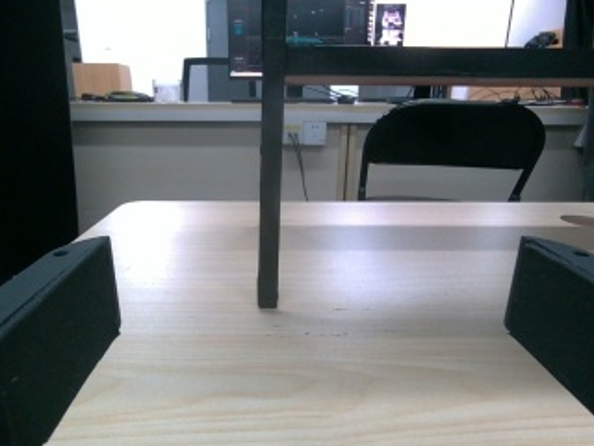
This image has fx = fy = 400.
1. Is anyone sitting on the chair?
No, the chair is empty.
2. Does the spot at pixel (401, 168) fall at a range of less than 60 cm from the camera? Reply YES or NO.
NO
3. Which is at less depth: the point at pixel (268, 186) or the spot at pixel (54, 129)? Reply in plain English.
Looks like the point at pixel (268, 186).
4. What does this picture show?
A light wood-grain table with a dark upright bar and crossbar over it, two black gripper fingers at the sides, and a black chair and a monitor in the background.
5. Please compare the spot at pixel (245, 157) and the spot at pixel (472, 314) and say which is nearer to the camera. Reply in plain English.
Pretty sure it's the spot at pixel (472, 314).
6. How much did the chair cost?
Can't tell from the photo.
